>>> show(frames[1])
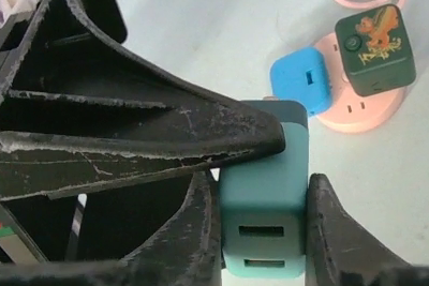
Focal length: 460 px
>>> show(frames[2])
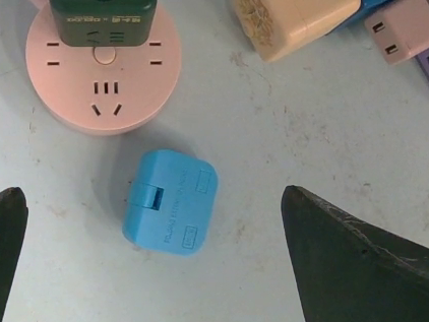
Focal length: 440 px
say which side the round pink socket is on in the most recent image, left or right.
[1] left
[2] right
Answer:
1
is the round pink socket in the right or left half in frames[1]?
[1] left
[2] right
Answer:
2
